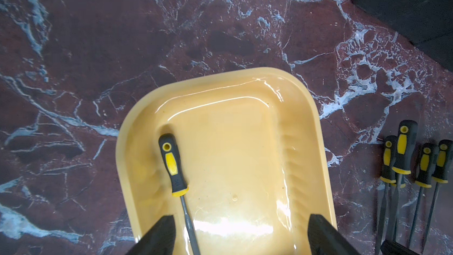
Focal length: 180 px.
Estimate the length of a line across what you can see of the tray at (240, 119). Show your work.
Actual size ≈ 16.4 cm
Opposite edges: (125, 200), (326, 167)
Size in pixels = √((326 − 125)² + (200 − 167)²) = 204 px
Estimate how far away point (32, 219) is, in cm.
17.1
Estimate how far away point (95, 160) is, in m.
0.181
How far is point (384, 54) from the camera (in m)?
0.257
